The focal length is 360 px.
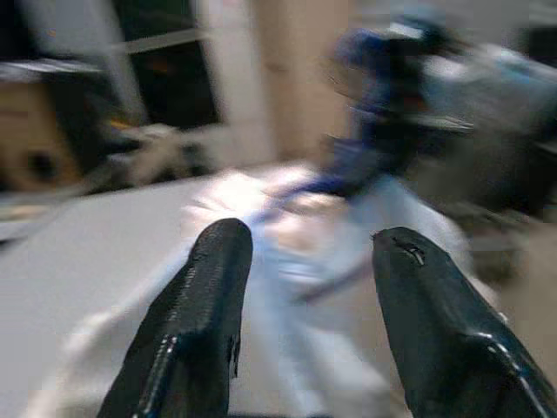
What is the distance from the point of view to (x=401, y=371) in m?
0.077

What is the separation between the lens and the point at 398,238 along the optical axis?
8.6cm

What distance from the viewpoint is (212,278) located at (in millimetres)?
68

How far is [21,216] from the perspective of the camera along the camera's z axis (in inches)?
36.66

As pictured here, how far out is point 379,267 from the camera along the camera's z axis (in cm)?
9.0

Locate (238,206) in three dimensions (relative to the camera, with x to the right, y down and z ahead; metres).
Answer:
(-0.091, -0.007, 0.737)

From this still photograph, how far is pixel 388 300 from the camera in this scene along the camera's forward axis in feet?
0.271

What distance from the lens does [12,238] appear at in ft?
2.840

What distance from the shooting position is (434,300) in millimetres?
65

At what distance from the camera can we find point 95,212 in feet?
2.941
